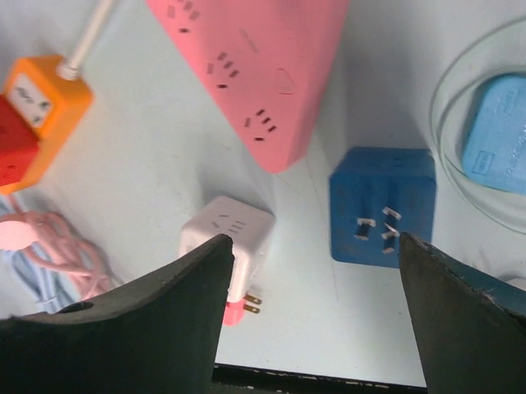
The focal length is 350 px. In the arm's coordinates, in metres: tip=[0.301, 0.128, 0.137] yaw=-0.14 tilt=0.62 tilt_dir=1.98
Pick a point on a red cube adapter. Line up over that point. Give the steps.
Red cube adapter: pixel (2, 139)
Spot straight below the gripper: (351, 193)
Error right in the picture ~ -0.289 m
Error up in the picture ~ 0.013 m
Picture right, in the arm's axes = (cos(yaw), sin(yaw)) = (cos(-0.14), sin(-0.14)) = (0.990, -0.140)
Picture up, in the arm's axes = (-sin(yaw), cos(yaw)) = (0.140, 0.990)
Move = error right * picture right + error up * picture up = -0.289 * (0.990, -0.140) + 0.013 * (0.140, 0.990) = (-0.284, 0.053) m
New position = tip + move = (0.301, 0.128) + (-0.284, 0.053) = (0.017, 0.181) m
Length of the move = sqrt((-0.284)**2 + 0.053**2) = 0.289 m
Lined up to begin with (within 0.02 m)? 0.289 >= 0.02, so no
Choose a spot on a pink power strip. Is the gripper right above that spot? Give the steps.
Pink power strip: pixel (256, 45)
Spot straight below the gripper: (351, 193)
Error right in the picture ~ -0.066 m
Error up in the picture ~ 0.080 m
Picture right, in the arm's axes = (cos(yaw), sin(yaw)) = (cos(-0.14), sin(-0.14)) = (0.990, -0.140)
Picture up, in the arm's axes = (-sin(yaw), cos(yaw)) = (0.140, 0.990)
Move = error right * picture right + error up * picture up = -0.066 * (0.990, -0.140) + 0.080 * (0.140, 0.990) = (-0.054, 0.088) m
New position = tip + move = (0.301, 0.128) + (-0.054, 0.088) = (0.247, 0.216) m
Length of the move = sqrt((-0.054)**2 + 0.088**2) = 0.103 m
Lined up (within 0.02 m)? 0.103 >= 0.02, so no
